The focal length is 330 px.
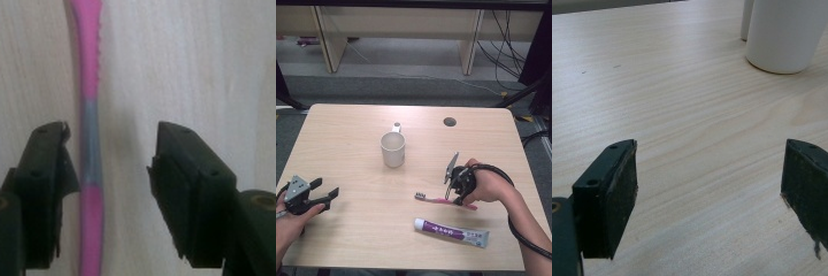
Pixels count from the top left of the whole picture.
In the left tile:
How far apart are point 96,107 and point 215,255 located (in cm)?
6.9

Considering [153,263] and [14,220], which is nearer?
[14,220]

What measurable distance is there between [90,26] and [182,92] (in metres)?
0.044

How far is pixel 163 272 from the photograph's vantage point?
0.147 metres

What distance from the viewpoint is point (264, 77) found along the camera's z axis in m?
0.139

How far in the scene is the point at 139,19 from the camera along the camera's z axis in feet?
0.411

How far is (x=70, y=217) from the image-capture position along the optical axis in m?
0.135

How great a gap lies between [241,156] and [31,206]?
0.099 m

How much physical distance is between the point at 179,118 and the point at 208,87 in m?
0.016

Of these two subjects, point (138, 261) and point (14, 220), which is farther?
point (138, 261)

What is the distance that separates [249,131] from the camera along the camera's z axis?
142 mm

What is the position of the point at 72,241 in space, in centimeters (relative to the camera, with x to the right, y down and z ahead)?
(-2.8, 4.3, 13.7)

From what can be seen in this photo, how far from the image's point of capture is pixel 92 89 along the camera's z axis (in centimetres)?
12.4

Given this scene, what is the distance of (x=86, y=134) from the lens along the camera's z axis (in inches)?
4.94

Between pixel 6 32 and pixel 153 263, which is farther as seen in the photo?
pixel 153 263

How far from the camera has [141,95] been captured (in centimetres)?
13.1

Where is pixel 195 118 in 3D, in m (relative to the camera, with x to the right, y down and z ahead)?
(0.022, -0.008, 0.137)
